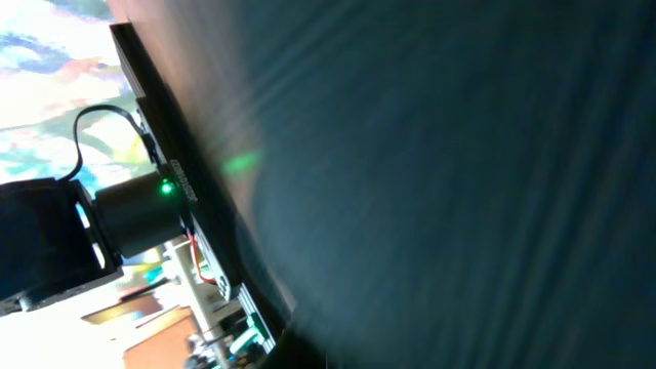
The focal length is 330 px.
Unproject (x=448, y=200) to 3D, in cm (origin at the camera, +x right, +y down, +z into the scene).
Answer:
(3.0, 0.4, 8.0)

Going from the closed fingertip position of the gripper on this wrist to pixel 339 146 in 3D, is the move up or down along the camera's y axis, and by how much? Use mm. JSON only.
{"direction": "up", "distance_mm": 47}

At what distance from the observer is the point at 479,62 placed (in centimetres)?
6.2

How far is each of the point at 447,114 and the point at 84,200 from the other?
0.991ft

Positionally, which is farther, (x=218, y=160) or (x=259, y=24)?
(x=218, y=160)

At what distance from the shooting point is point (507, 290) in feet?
0.246

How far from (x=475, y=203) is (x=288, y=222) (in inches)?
4.50

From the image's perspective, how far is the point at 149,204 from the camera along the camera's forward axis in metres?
0.279

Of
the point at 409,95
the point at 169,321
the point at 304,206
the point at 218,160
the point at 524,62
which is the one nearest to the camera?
the point at 524,62

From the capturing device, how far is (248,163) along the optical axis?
0.635 feet

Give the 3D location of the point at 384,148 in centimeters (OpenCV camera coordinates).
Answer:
(1.6, -1.0, 9.2)

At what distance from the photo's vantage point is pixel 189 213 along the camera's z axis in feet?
0.910

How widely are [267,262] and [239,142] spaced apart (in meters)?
0.094

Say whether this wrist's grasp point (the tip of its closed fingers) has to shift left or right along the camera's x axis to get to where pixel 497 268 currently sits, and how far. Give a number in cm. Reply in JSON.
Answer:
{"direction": "right", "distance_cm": 3.9}

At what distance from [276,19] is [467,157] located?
0.082m

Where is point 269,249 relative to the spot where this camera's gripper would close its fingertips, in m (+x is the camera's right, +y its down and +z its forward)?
(-0.037, 0.010, 0.127)

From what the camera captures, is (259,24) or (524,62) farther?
(259,24)

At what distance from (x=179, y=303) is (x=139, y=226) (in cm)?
185.8

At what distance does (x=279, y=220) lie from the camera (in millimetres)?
185

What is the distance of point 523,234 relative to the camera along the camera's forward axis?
0.067 metres

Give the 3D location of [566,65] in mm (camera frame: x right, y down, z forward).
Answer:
(38, -18, 51)

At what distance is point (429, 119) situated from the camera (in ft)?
0.249

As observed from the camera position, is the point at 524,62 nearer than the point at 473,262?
Yes

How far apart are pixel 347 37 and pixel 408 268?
0.069m

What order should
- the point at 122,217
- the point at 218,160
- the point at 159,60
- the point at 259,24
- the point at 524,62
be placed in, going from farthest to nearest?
the point at 159,60
the point at 122,217
the point at 218,160
the point at 259,24
the point at 524,62

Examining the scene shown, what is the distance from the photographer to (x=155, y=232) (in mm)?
285

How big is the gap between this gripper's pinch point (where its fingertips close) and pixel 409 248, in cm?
3.0
